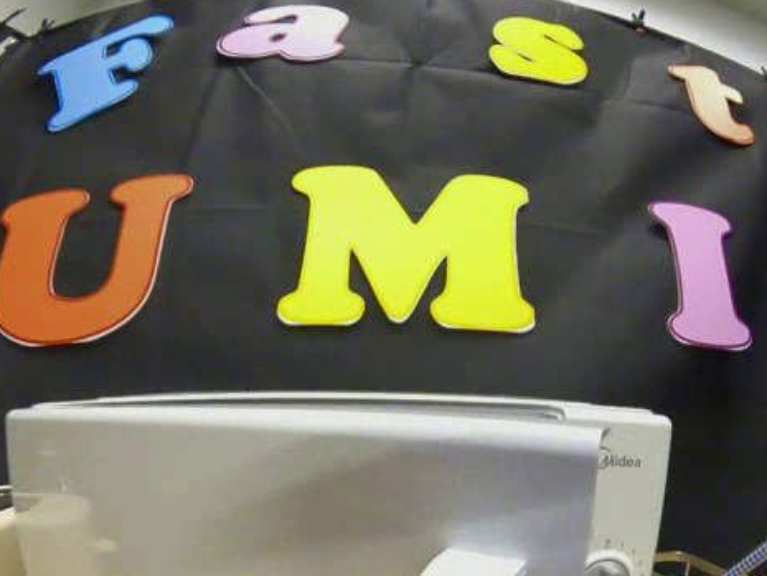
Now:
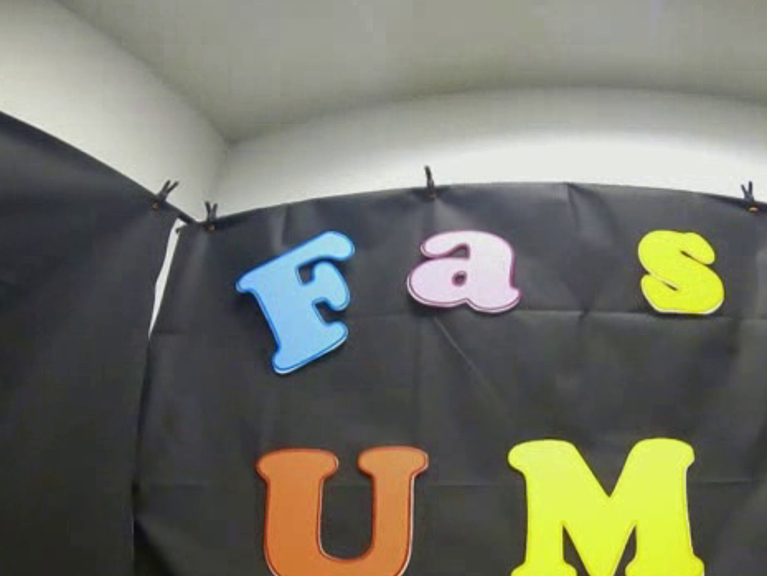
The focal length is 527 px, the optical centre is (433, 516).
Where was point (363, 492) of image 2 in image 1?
[110, 224]
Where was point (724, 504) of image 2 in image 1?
[565, 252]
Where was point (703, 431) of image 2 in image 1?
[543, 179]
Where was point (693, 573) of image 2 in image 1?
[520, 319]
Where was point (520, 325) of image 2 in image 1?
[336, 71]
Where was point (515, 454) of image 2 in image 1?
[301, 178]
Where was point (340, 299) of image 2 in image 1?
[140, 62]
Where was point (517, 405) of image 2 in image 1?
[314, 135]
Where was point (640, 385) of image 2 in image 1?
[471, 130]
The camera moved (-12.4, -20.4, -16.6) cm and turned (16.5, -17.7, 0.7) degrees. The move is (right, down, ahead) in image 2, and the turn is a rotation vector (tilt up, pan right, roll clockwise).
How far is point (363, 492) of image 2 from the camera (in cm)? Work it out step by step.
In image 1: (110, 224)
Lens distortion: too large to triangulate
Estimated depth: about 88.0 cm
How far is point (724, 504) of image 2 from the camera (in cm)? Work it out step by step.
In image 1: (565, 252)
Lens distortion: too large to triangulate
Estimated depth: about 80.0 cm
